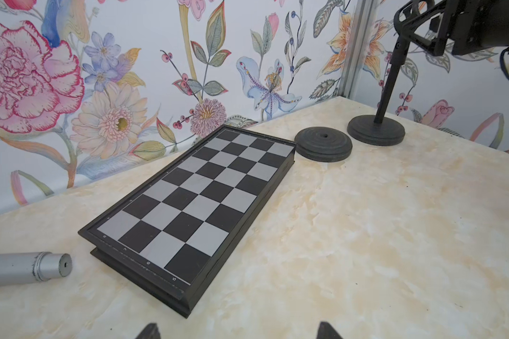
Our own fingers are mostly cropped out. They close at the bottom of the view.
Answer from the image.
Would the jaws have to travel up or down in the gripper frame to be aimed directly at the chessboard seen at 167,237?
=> down
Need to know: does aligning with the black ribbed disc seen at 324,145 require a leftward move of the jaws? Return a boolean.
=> false
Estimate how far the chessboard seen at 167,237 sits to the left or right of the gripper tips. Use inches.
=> 3.2 inches left
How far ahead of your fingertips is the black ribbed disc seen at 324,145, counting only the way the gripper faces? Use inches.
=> 15.3 inches
